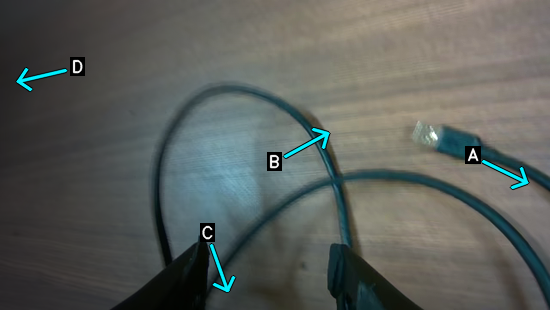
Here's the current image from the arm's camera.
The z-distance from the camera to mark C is 0.193 m.
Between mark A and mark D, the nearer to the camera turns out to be mark A.
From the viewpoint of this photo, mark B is 0.195 m away.
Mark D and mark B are 0.492 m apart.
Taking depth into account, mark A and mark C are 0.188 m apart.
